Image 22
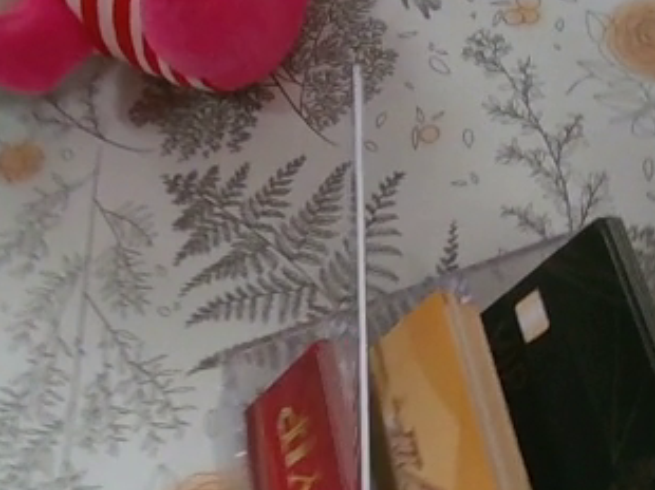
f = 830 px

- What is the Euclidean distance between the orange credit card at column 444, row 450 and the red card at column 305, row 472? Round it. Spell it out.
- Four centimetres
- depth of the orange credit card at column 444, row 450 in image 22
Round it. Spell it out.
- Nineteen centimetres
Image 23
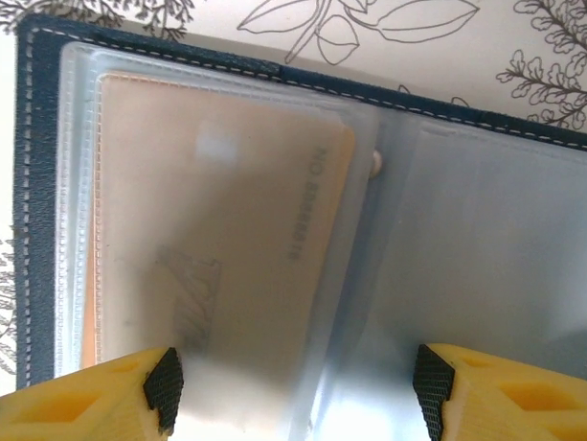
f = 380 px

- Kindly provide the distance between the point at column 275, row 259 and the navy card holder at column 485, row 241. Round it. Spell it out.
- Five centimetres
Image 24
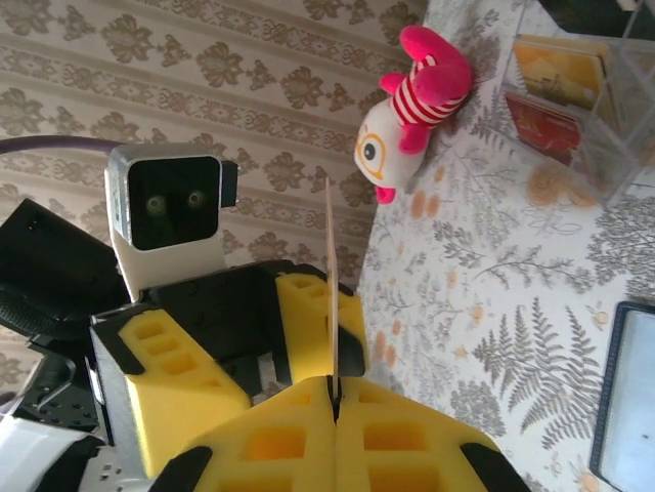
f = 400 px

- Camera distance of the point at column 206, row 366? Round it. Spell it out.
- Thirteen centimetres
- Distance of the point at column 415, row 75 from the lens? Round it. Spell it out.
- Forty-five centimetres
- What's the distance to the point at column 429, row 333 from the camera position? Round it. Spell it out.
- Forty-five centimetres
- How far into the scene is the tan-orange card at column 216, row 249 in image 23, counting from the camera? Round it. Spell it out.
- Eight centimetres
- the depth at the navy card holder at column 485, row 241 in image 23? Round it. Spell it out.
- Eight centimetres
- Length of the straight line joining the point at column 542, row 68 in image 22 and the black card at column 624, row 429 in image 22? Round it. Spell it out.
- Seventeen centimetres
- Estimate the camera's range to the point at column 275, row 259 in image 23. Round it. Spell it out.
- Eight centimetres
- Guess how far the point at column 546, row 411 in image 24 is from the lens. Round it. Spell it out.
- Twenty-eight centimetres
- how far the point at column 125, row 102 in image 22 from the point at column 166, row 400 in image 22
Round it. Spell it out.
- Thirteen centimetres
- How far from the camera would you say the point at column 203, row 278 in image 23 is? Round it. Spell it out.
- Nine centimetres
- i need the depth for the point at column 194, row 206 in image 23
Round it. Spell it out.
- Eight centimetres
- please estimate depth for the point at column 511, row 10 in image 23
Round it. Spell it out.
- Eight centimetres
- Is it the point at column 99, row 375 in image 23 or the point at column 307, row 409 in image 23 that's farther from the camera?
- The point at column 307, row 409 in image 23
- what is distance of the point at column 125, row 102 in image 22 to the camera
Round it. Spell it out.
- Thirty-four centimetres
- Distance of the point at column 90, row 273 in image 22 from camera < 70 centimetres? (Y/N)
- Y
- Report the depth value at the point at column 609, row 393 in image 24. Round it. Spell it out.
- Twenty-three centimetres
